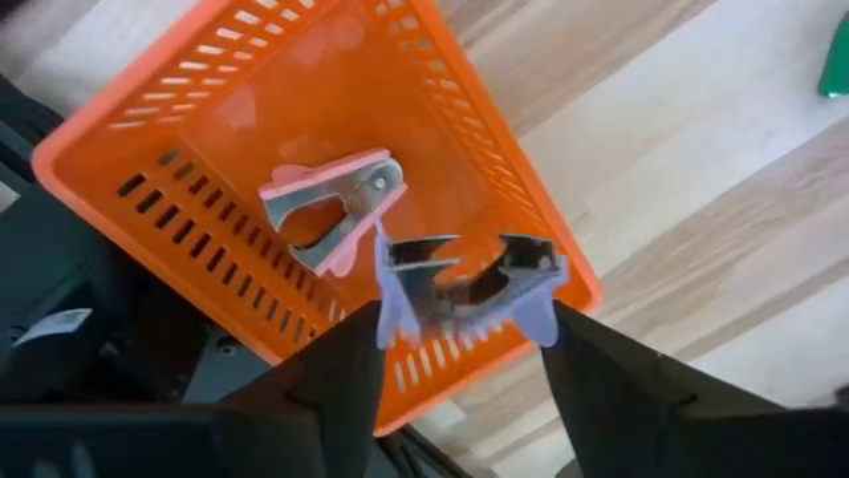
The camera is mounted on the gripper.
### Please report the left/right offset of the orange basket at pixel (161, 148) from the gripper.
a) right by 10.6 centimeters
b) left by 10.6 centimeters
b) left by 10.6 centimeters

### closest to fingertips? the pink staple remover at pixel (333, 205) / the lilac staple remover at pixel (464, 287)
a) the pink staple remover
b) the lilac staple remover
b) the lilac staple remover

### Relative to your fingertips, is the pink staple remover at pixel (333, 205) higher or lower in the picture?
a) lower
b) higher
b) higher

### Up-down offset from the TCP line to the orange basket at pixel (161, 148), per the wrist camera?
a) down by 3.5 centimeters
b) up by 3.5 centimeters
b) up by 3.5 centimeters

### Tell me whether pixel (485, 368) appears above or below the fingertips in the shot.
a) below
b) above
a) below

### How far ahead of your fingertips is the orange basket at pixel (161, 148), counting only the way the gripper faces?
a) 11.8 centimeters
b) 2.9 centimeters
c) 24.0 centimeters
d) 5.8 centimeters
d) 5.8 centimeters

